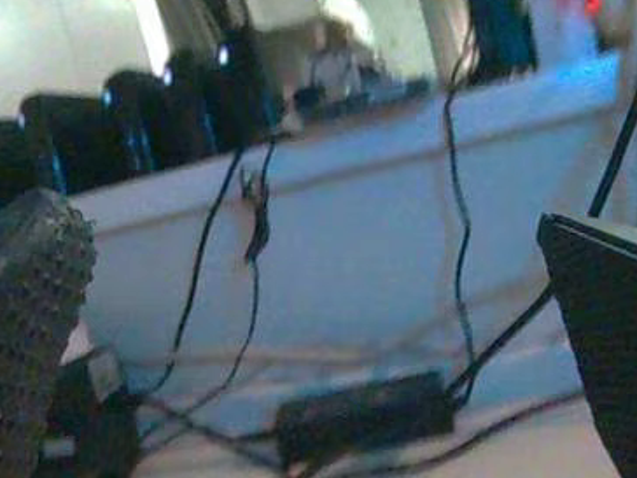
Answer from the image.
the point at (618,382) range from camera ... 91 mm
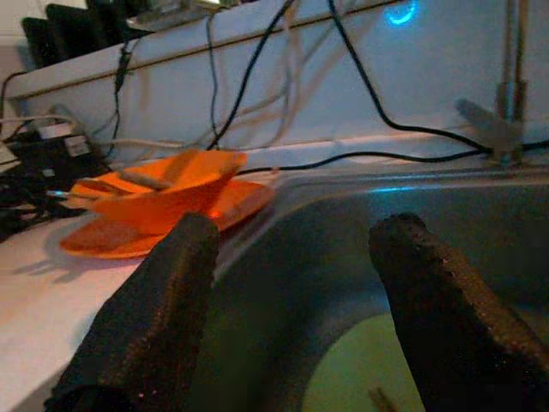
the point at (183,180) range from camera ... 450 mm
